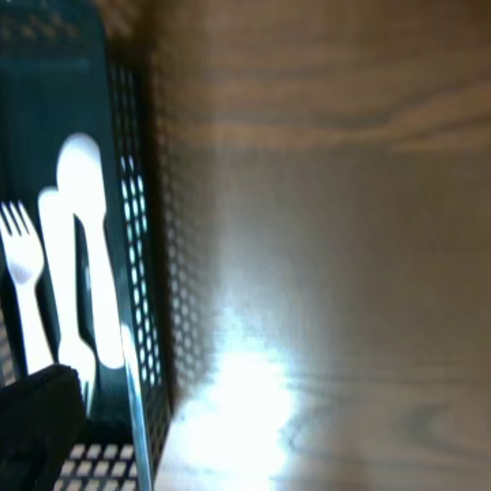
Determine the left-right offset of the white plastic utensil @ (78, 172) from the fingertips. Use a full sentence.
The left/right gap between the gripper fingers and the white plastic utensil @ (78, 172) measures 13.3 centimeters to the left.
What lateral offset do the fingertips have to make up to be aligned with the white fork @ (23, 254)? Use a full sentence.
The lateral move that lines the hand up with the white fork @ (23, 254) is 17.6 centimeters to the left.
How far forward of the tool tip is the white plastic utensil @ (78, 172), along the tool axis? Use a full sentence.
Ignoring sideways offset, the white plastic utensil @ (78, 172) is ahead of the fingertips along the approach axis by 20.1 centimeters.
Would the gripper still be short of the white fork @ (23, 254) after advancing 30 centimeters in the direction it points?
nope
